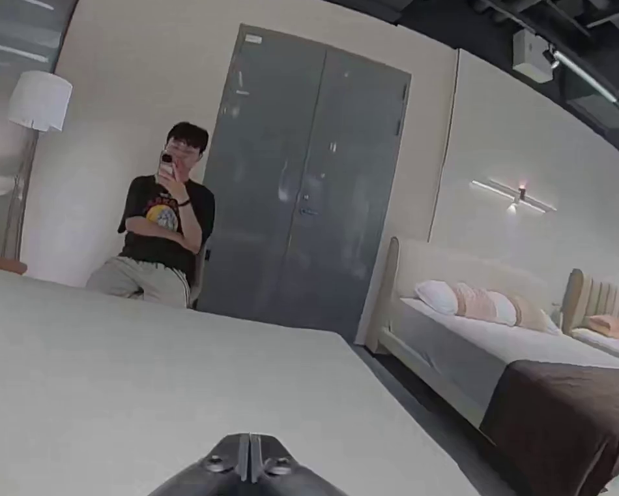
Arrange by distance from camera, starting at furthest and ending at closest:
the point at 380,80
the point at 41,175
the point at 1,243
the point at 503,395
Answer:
the point at 380,80 > the point at 41,175 > the point at 1,243 > the point at 503,395

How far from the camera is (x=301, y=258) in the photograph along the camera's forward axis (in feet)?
9.30

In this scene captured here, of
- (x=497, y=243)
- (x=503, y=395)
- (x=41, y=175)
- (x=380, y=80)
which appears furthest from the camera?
(x=497, y=243)

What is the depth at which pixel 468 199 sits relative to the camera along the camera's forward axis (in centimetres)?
310.3

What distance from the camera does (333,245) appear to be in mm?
2884

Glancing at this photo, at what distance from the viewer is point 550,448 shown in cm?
109.3

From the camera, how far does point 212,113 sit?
255.9 centimetres

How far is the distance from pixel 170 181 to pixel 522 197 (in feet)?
10.48

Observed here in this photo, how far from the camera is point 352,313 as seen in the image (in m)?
2.99

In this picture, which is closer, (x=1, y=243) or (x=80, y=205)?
(x=1, y=243)

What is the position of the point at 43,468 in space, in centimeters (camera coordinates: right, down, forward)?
(-30.8, 25.8, 30.5)

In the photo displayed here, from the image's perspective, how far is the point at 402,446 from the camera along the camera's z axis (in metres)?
0.60

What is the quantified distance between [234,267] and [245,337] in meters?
1.75

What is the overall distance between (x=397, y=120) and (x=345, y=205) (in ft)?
2.77

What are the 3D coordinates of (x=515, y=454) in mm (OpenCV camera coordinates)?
(893, 825, 1248)

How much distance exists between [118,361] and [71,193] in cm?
226.2

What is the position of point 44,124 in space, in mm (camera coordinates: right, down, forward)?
(-1478, -743, 1682)

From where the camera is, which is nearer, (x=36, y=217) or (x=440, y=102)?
(x=36, y=217)

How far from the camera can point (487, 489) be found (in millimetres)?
1212

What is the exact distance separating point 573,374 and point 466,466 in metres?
0.67

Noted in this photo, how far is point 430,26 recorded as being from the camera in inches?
115.37

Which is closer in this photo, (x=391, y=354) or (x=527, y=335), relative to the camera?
(x=527, y=335)

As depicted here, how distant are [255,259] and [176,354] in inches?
78.23
